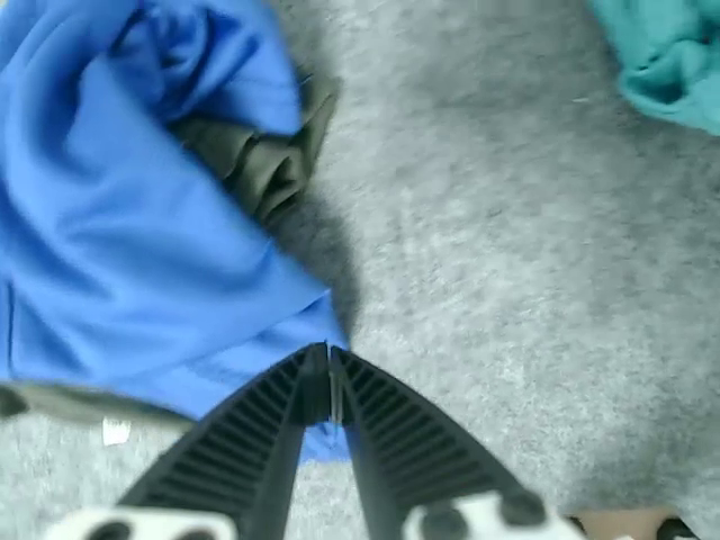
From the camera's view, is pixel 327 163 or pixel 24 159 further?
pixel 327 163

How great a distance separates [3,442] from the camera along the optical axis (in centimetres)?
28.9

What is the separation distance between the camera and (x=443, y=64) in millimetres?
217

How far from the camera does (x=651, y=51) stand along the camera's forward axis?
0.588 feet

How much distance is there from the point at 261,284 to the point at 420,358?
95mm

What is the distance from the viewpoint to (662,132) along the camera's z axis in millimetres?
213

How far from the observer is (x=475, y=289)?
23.7 cm

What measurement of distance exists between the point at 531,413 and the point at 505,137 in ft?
0.429

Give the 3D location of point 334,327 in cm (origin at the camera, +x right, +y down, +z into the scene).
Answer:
(-1.0, 2.4, 21.3)

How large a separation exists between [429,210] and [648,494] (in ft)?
0.575

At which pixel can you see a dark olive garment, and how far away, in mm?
[264, 169], 200 mm

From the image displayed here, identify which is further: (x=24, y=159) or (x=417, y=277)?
(x=417, y=277)

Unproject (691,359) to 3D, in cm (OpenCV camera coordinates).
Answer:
(15.1, 4.0, 23.2)

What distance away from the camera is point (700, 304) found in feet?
0.741

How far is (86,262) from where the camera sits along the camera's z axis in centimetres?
17.1

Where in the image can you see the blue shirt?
(125, 226)

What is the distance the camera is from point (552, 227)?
8.92 inches

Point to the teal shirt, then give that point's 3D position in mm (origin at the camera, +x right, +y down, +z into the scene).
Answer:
(663, 55), at (106, -75, 177)

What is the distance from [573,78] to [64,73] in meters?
0.192

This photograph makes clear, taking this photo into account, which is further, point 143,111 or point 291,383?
point 143,111
